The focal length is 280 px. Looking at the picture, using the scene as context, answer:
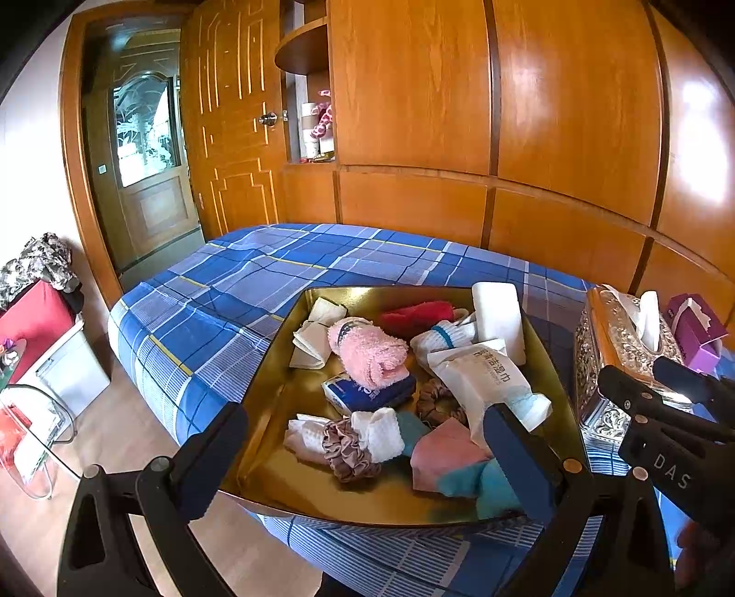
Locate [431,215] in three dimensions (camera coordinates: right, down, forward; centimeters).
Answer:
(15.0, -24.3, 60.4)

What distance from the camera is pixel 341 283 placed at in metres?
0.47

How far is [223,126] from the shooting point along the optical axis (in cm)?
113.2

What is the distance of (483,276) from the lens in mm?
465

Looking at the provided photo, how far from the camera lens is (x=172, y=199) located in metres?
2.58

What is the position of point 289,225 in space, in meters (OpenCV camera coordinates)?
(-0.221, -0.278, 0.766)

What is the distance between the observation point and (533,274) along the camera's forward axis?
47.0 cm

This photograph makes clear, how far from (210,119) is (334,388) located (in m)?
1.75

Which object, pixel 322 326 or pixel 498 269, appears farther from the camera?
pixel 498 269

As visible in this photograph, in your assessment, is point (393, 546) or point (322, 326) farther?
point (322, 326)

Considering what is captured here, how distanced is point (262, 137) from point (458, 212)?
1.10 meters

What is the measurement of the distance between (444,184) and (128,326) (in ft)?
2.37

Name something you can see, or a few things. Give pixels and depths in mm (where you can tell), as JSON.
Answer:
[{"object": "ornate tissue box", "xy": [616, 348]}, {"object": "gold tray", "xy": [285, 394], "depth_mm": 287}, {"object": "red cloth", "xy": [415, 315], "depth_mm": 332}, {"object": "rolled pink towel", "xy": [370, 351], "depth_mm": 231}, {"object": "white sponge block", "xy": [498, 316], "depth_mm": 288}]

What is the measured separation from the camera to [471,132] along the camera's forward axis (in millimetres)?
450

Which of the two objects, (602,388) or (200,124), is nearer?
(602,388)

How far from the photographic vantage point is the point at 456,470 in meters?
0.17

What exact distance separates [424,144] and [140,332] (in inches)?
26.65

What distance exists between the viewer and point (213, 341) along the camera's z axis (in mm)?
359
